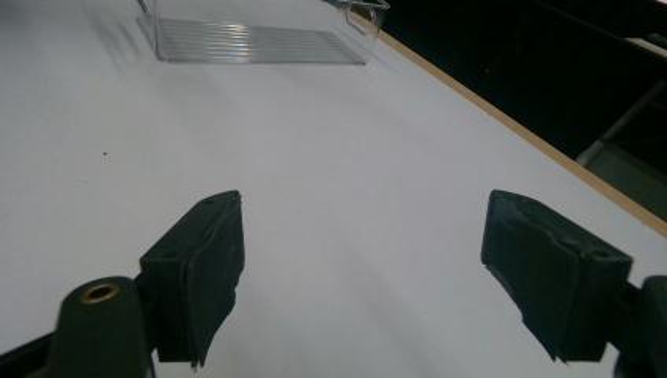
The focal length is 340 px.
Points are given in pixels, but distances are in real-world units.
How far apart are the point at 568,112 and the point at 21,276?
188.3 cm

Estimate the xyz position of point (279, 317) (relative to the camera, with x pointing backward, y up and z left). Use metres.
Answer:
(-0.168, -0.063, 0.026)

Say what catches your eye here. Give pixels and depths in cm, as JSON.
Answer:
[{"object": "tray", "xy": [252, 40], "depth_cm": 38.6}]

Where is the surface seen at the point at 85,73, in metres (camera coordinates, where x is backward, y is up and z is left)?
(-0.264, 0.090, 0.192)

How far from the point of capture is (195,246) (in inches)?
2.65

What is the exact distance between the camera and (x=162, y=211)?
7.60 inches

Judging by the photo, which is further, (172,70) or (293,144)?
(172,70)

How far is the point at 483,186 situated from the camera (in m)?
0.308

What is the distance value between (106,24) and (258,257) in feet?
0.977

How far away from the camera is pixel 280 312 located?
170mm

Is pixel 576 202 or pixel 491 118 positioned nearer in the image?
pixel 576 202

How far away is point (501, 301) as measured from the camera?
216 mm

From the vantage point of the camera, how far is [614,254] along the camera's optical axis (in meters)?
0.064

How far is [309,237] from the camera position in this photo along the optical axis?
21.0 centimetres

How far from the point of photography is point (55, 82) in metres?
0.246

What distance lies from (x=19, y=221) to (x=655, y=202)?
6.112 ft

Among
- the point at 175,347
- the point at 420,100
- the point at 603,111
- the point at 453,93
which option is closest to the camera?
the point at 175,347

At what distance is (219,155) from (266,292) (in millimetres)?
111
